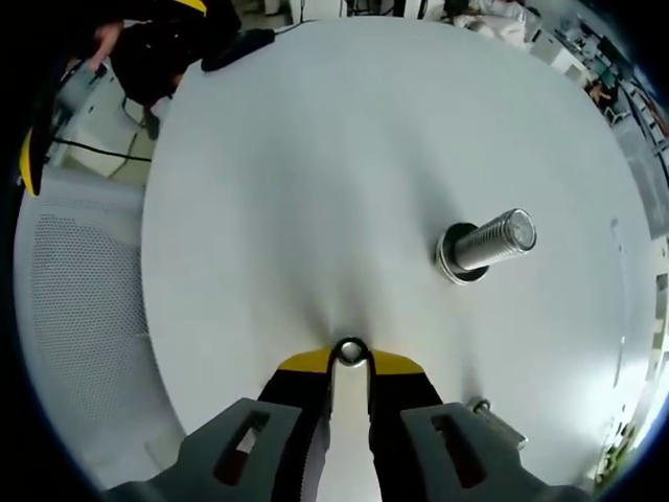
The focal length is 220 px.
Question: how far is the spot at 362,156 from the spot at 522,296 in real life
Roughly is fine.
Answer: 6 in.

Question: Which sits in front relative to the camera, the small washer at 351,349 or the upright bolt at 484,246?
Answer: The upright bolt.

Question: Can you estimate how far the upright bolt at 484,246 is from the small washer at 351,349? Roughly is fine.
Answer: 3 in.

